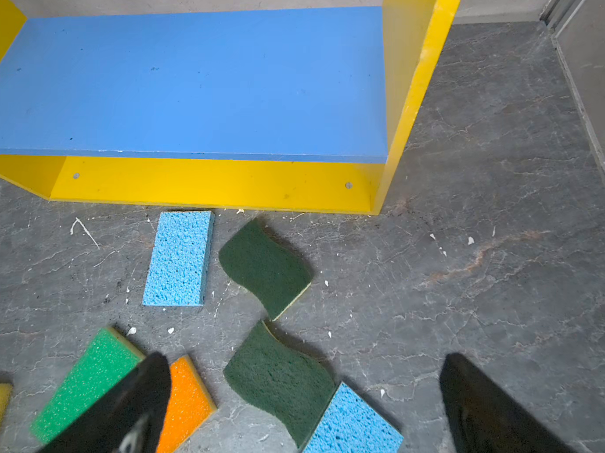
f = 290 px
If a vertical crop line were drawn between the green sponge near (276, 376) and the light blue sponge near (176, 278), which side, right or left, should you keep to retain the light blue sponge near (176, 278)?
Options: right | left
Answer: left
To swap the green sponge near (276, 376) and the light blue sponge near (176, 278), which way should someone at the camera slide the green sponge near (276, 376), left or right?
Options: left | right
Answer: left
